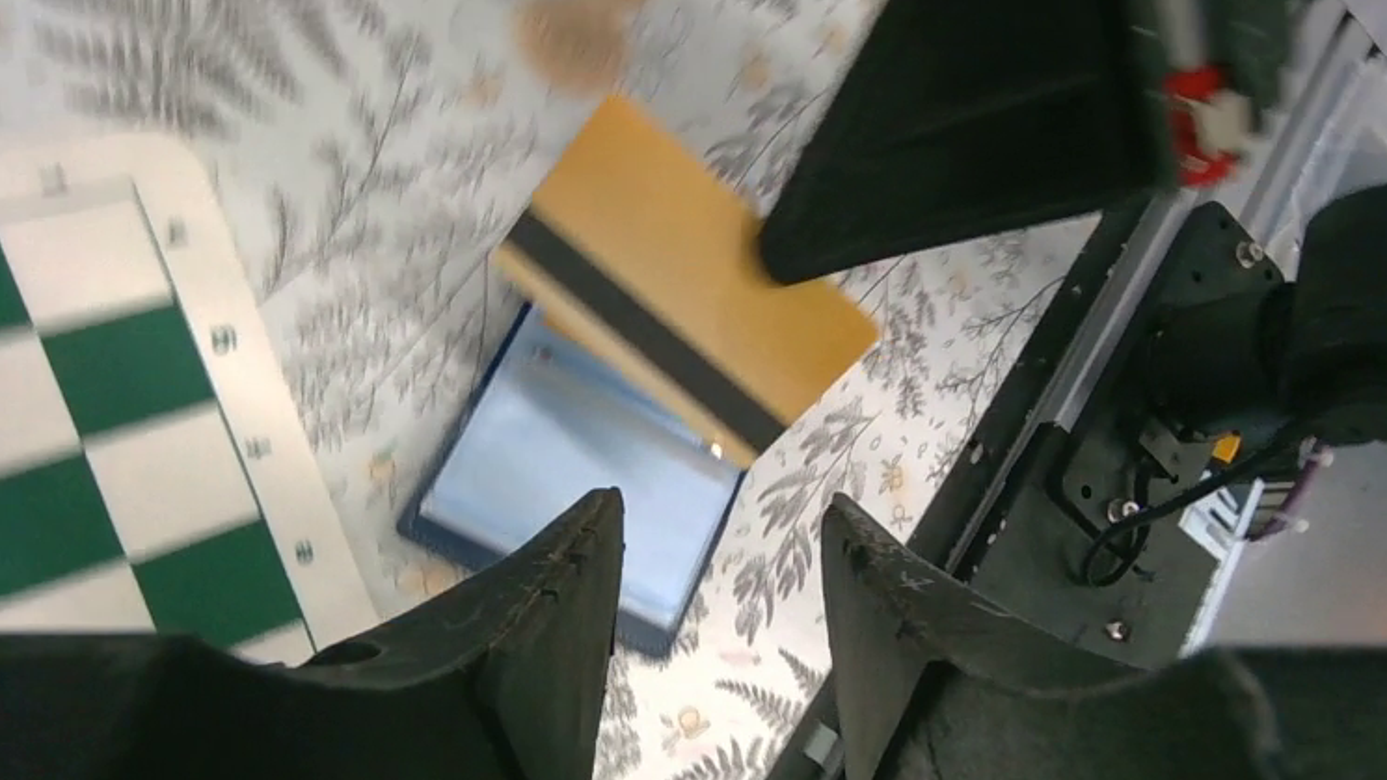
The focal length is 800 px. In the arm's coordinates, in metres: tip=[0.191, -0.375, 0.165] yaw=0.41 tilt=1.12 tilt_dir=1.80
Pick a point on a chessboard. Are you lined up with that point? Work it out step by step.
Chessboard: pixel (136, 516)
Spot straight below the gripper: (574, 544)
Error right in the image ≈ -0.133 m
Error up in the image ≈ 0.004 m
Image right, in the arm's axes = (cos(yaw), sin(yaw)) = (cos(0.41), sin(0.41)) = (0.917, 0.399)
Image up, in the arm's axes = (-sin(yaw), cos(yaw)) = (-0.399, 0.917)
Move = error right × image right + error up × image up = -0.133 × (0.917, 0.399) + 0.004 × (-0.399, 0.917) = (-0.124, -0.049) m
Goal = tip + move = (0.191, -0.375) + (-0.124, -0.049) = (0.067, -0.424) m
Distance to move = √((-0.124)² + (-0.049)²) = 0.133 m
Lined up (within 0.02 m)? 0.133 ≥ 0.02, so no
